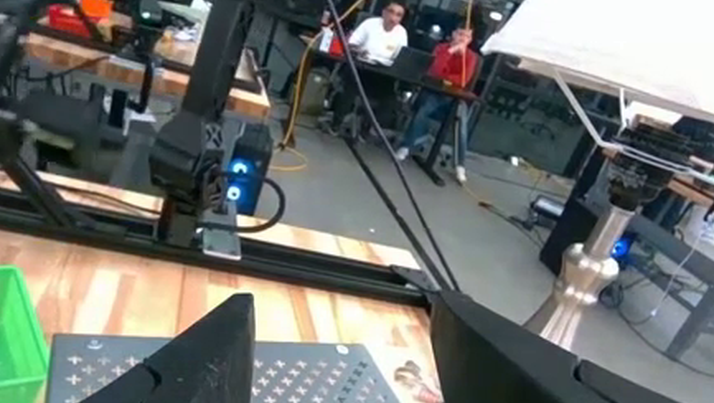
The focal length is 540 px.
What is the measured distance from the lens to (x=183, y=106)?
23.93 inches

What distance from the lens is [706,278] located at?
2.927m

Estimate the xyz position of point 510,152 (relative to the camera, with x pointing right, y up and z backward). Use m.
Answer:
(1.509, 0.476, -5.587)

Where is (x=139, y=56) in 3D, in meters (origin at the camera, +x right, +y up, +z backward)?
(-0.652, 0.431, -1.572)

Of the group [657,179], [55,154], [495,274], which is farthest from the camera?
[495,274]

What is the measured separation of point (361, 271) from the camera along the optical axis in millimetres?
798

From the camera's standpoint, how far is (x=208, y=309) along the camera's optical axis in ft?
1.975

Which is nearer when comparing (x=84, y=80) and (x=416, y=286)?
(x=416, y=286)

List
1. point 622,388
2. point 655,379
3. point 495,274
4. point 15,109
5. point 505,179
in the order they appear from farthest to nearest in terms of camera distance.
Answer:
point 505,179, point 495,274, point 655,379, point 15,109, point 622,388

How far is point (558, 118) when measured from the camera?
215.80 inches

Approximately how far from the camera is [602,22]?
1.078 ft

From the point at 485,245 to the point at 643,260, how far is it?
91.8 cm

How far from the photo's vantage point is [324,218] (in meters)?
3.167

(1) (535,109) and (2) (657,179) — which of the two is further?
(1) (535,109)

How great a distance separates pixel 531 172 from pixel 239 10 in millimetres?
5321

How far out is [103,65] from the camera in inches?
58.32

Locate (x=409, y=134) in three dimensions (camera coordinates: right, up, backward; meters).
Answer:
(0.445, 0.579, -4.838)

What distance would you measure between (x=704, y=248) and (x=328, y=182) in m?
2.223

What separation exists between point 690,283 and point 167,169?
340.0 cm

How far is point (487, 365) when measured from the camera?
0.087 m

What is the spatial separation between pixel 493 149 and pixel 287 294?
16.856 feet

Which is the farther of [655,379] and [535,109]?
[535,109]

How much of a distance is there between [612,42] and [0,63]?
0.349 m
